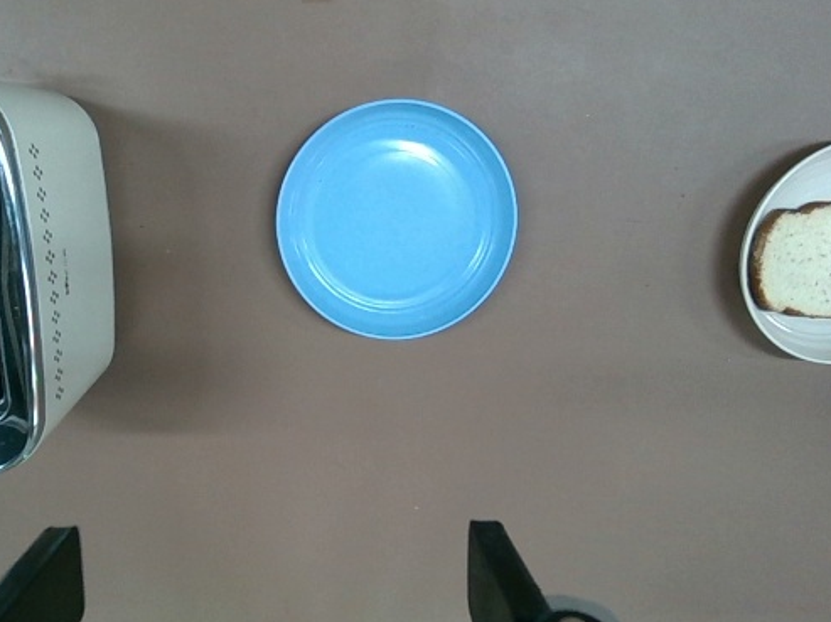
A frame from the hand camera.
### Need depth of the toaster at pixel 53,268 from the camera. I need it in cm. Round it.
42

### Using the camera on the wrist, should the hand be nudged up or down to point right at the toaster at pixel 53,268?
up

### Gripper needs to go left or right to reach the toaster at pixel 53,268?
left

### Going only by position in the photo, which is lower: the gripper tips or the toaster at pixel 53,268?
the gripper tips

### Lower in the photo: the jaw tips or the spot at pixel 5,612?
the spot at pixel 5,612

